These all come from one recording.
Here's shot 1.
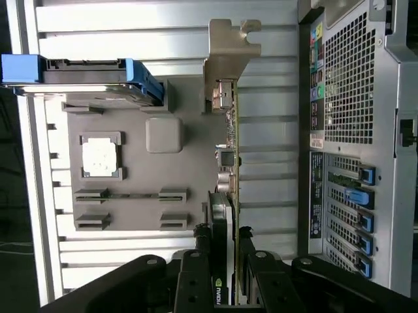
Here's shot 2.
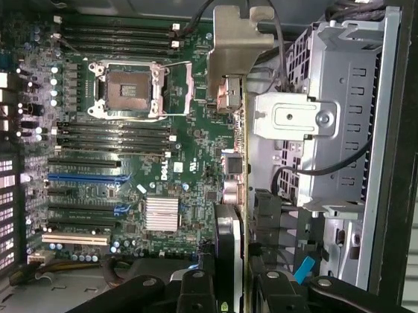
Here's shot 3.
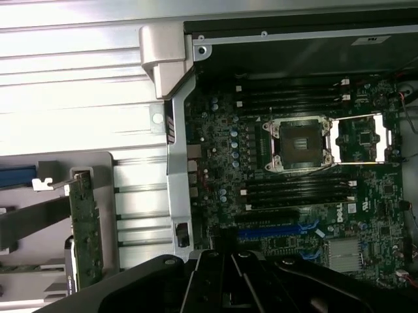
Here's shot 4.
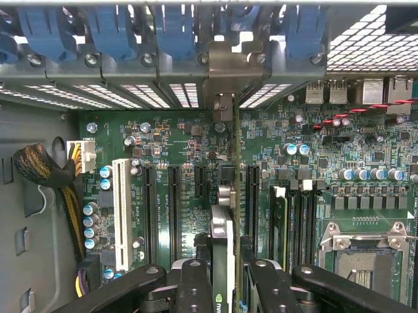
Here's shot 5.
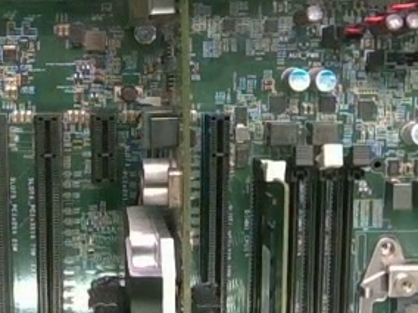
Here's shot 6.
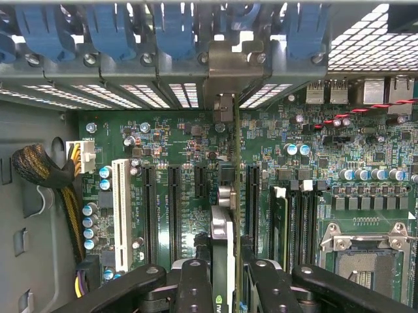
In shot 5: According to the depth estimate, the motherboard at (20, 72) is 20.3 cm from the camera.
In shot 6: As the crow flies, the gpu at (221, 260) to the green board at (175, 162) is 9.3 cm.
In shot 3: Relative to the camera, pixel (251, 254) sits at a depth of 11.2 cm.
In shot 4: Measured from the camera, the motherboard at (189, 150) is 20.3 cm away.
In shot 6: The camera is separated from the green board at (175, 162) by 20.2 cm.
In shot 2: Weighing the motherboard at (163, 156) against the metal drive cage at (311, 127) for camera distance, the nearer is the metal drive cage.
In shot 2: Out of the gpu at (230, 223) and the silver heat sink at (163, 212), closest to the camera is the gpu.
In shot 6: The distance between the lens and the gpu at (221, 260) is 13.0 cm.
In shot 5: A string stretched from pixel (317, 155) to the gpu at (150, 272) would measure 9.5 cm.
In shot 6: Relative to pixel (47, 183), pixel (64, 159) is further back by 5.1 cm.
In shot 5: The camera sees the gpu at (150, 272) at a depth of 13.8 cm.
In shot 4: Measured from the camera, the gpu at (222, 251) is 12.6 cm away.
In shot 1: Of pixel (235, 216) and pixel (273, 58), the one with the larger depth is pixel (273, 58).
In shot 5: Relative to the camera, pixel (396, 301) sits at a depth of 23.7 cm.
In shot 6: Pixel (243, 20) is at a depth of 8.2 cm.
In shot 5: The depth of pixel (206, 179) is 21.7 cm.
